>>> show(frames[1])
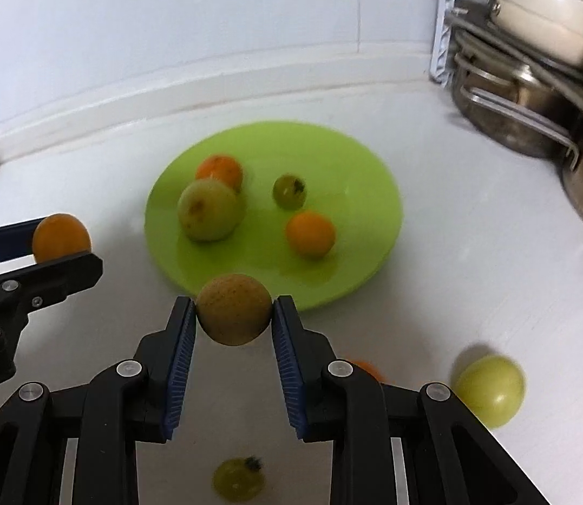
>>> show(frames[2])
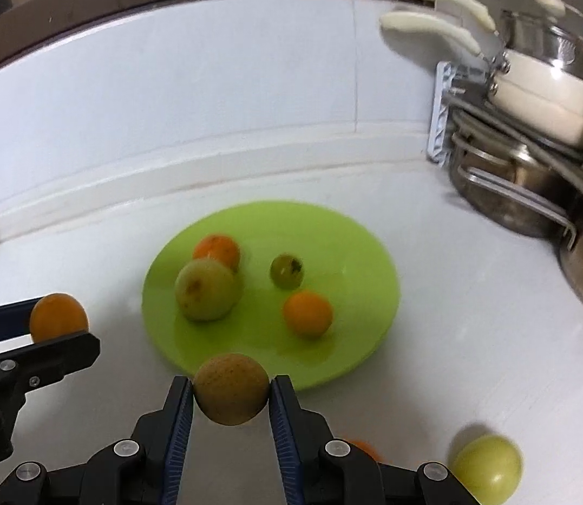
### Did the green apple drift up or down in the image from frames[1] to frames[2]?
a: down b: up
a

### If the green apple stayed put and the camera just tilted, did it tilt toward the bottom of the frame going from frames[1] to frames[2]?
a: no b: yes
a

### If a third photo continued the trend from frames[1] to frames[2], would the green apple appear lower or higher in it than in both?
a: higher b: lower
b

